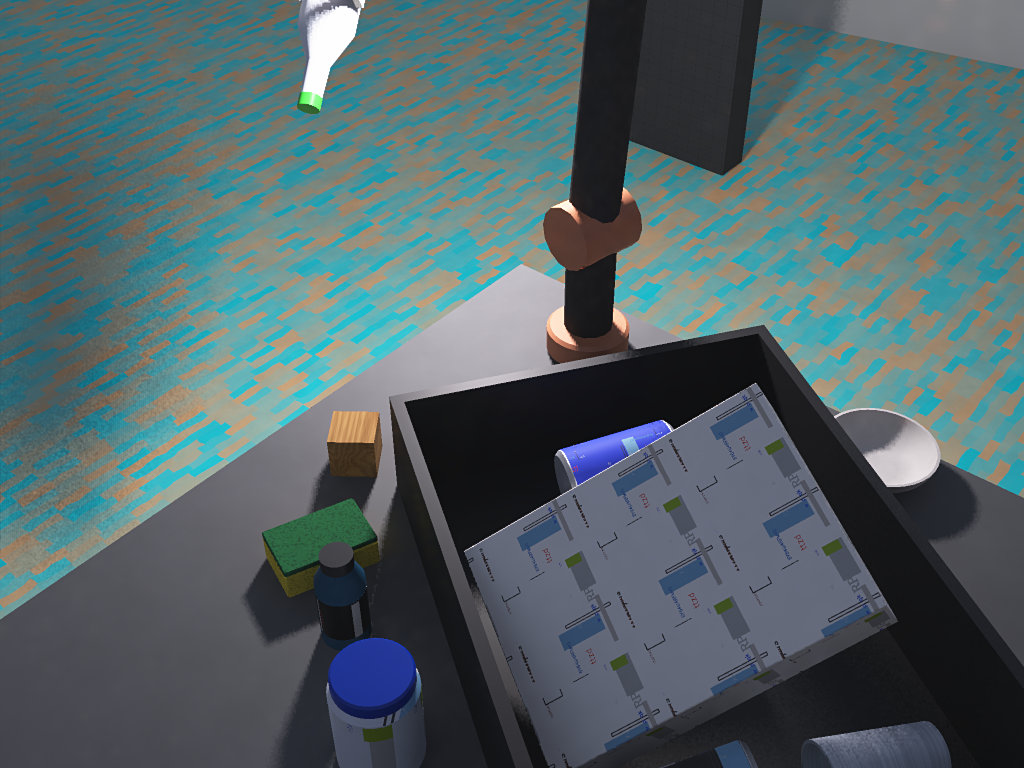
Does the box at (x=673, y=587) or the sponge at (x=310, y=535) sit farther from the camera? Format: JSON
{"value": "sponge"}
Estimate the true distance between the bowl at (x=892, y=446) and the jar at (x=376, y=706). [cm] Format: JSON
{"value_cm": 65}
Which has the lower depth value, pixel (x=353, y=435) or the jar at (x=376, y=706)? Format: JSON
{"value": "jar at (x=376, y=706)"}
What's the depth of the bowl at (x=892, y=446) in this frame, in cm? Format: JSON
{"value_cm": 130}
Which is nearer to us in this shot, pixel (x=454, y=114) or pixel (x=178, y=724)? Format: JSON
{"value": "pixel (x=178, y=724)"}
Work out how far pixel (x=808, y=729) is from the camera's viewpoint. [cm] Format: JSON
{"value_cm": 103}
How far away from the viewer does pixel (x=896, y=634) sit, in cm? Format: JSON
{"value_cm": 110}
